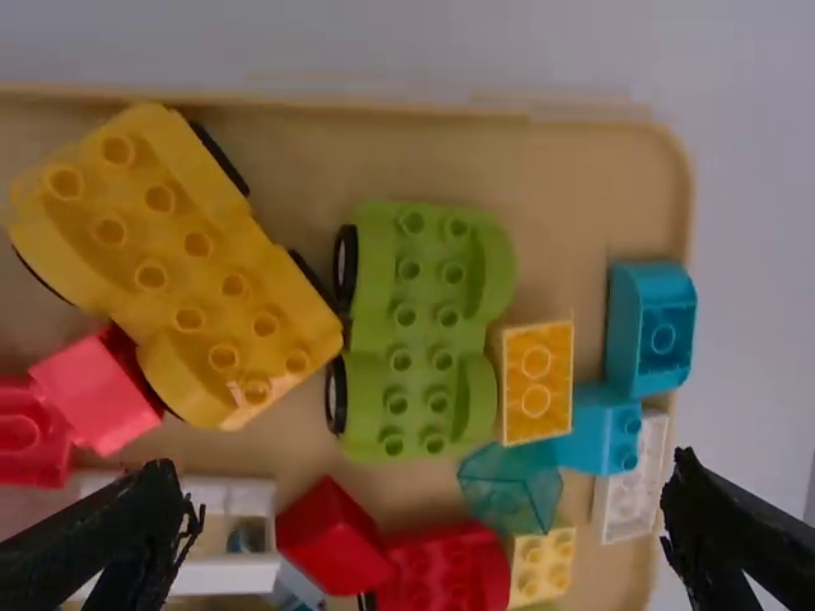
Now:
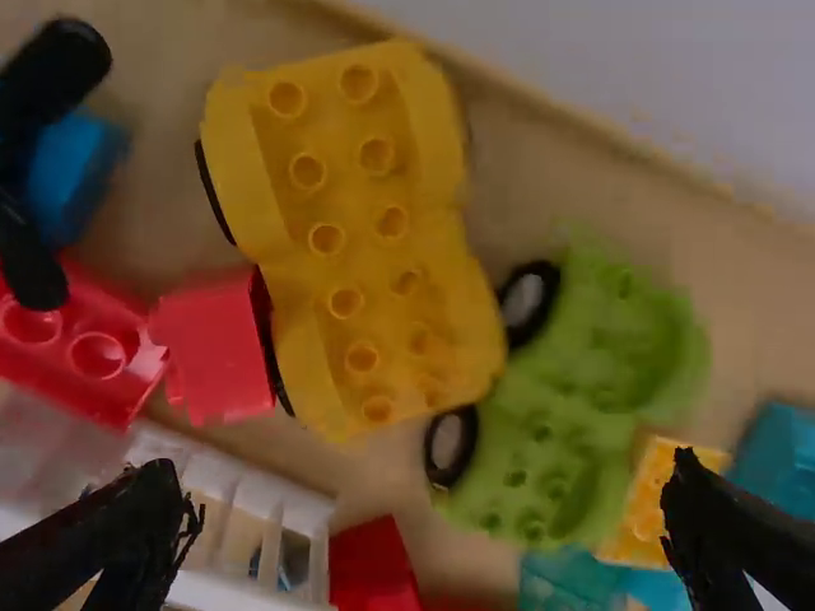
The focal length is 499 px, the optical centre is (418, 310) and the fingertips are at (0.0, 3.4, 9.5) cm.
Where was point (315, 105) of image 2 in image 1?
[92, 179]
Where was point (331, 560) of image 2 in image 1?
[288, 528]
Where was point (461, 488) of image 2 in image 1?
[352, 429]
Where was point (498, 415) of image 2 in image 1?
[361, 359]
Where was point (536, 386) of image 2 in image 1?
[381, 325]
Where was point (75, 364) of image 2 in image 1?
[2, 448]
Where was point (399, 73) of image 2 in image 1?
[145, 132]
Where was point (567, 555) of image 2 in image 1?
[488, 452]
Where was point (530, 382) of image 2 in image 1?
[374, 324]
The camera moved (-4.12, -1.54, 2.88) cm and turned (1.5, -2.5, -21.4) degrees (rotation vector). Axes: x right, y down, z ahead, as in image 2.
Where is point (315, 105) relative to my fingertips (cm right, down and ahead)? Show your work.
In image 1: (92, 179)
Lens distortion: small
Without the rotation = (92, 179) rotated by (-1.5, 2.5, 21.4) degrees = (189, 94)
Disparity in x = 189 - 315 = -126 px
Pixels from centre = 189 - 418 = -229 px
Depth = (focal length × move right - pixels from centre × move ahead) / disparity = (499 × (-4.12) - (-229) × 2.88) / (-126) = (-2055.88 - (-659.52)) / (-126) = -1396.36 / (-126) = 11.1 cm
Right of the camera = (x - centre x) × depth / focal length = (315 - 418) × 11.1 / 499 = -2.3 cm
Down from the camera = (y - centre y) × depth / focal length = (105 - 310) × 11.1 / 499 = -4.6 cm
From the fingertips = (right, down, depth) - fingertips = (-2.3, -4.6, 11.1) - (0.0, 3.4, 9.5) = (-2.3, -8.0, 1.6) cm
Would the fingertips close on that exact spot? no
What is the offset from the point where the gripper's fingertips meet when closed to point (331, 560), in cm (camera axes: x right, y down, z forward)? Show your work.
In image 1: (288, 528)
Lens distortion: small
Without the rotation = (288, 528) rotated by (-1.5, 2.5, 21.4) degrees = (237, 482)
Disparity in x = 237 - 331 = -94 px
Pixels from centre = 237 - 418 = -181 px
Depth = (focal length × move right - pixels from centre × move ahead) / disparity = (499 × (-4.12) - (-181) × 2.88) / (-94) = (-2055.88 - (-521.28)) / (-94) = -1534.6 / (-94) = 16.3 cm
Right of the camera = (x - centre x) × depth / focal length = (331 - 418) × 16.3 / 499 = -2.8 cm
Down from the camera = (y - centre y) × depth / focal length = (560 - 310) × 16.3 / 499 = 8.2 cm
From the fingertips = (right, down, depth) - fingertips = (-2.8, 8.2, 16.3) - (0.0, 3.4, 9.5) = (-2.8, 4.8, 6.8) cm
Would the fingertips close on that exact spot? no
